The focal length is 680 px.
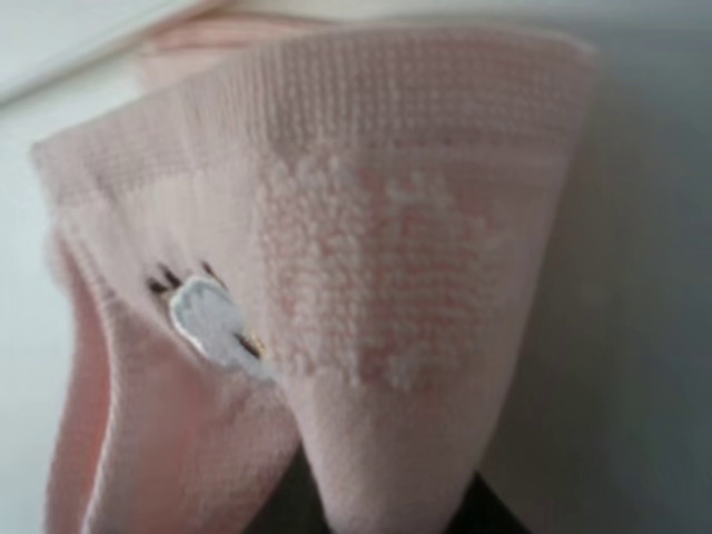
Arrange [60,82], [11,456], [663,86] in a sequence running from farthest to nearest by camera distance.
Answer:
[11,456] → [60,82] → [663,86]

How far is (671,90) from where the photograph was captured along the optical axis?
0.325 ft

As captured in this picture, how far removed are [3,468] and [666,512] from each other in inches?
10.89

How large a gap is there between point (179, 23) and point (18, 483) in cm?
21.9

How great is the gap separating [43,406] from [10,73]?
12.2 cm

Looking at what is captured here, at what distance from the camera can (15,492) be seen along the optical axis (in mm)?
293

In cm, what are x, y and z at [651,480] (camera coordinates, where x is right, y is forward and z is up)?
(4.9, 11.4, -3.5)

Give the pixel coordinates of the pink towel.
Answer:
(367, 289)

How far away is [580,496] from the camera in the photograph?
0.403ft

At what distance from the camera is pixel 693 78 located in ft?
0.318

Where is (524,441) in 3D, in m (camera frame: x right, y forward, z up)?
(0.031, 0.128, -0.032)

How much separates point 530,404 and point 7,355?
0.220 metres

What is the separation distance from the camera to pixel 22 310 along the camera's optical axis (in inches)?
9.89

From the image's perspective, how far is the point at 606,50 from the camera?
4.10 inches

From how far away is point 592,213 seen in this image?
0.361 ft

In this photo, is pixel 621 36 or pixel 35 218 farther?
pixel 35 218

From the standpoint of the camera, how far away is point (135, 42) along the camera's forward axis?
0.573 feet

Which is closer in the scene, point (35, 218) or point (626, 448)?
point (626, 448)
